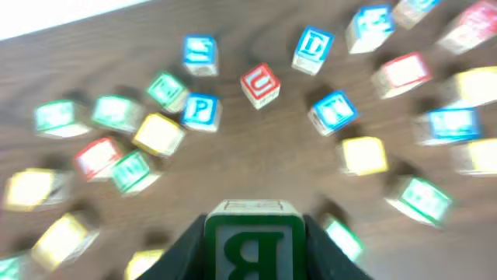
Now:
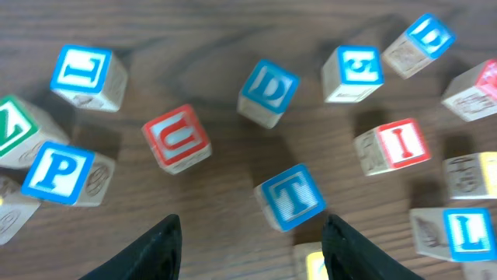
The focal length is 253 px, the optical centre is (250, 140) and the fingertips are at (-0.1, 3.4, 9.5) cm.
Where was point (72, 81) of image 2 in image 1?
[196, 58]
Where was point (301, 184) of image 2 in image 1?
[341, 102]
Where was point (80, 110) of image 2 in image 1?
[195, 77]
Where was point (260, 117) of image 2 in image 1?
[308, 67]
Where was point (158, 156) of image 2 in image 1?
[250, 96]
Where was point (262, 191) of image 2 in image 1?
[314, 110]
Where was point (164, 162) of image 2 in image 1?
[255, 98]
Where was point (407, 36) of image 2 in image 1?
out of view
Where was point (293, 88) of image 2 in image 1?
[329, 43]
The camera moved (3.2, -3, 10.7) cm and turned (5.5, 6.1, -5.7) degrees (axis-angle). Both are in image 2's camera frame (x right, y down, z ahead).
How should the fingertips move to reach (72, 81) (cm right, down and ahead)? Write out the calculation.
In image 1: (196, 58)
Lens distortion: small
Corrected for the turn = (196, 58) rotated by (-5.5, -6.1, 5.7) degrees = (176, 76)
Parallax in x = 176 - 72 = 104 px
Pixels from centre = 176 - 250 = -74 px
Depth = (focal length × move right - pixels from centre × move ahead) / parallax = (253 × 3.2 - (-74) × 10.7) / 104 = (809.6 - (-791.8)) / 104 = 1601.4 / 104 = 15.4 cm
Right of the camera ≈ -11.0 cm
Down from the camera ≈ -3.6 cm
Offset = (right, down, depth) - fingertips = (-11.0, -3.6, 15.4) - (-0.1, 3.4, 9.5) = (-10.9, -7.0, 5.9) cm
Would closing now pinch that exact spot? no
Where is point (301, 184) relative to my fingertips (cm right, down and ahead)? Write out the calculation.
In image 1: (341, 102)
Lens distortion: small
Corrected for the turn = (341, 102) rotated by (-5.5, -6.1, 5.7) degrees = (313, 135)
Parallax in y = 135 - 184 = -49 px
Pixels from centre = 135 - 140 = -5 px
Depth = (focal length × move down - pixels from centre × move ahead) / parallax = (253 × (-3) - (-5) × 10.7) / (-49) = (-759 - (-53.5)) / (-49) = -705.5 / (-49) = 14.4 cm
Right of the camera = (x - centre x) × depth / focal length = (301 - 250) × 14.4 / 253 = 2.9 cm
Down from the camera = (y - centre y) × depth / focal length = (184 - 140) × 14.4 / 253 = 2.5 cm
Offset = (right, down, depth) - fingertips = (2.9, 2.5, 14.4) - (-0.1, 3.4, 9.5) = (3.0, -0.9, 4.9) cm
Would closing now pinch that exact spot? no
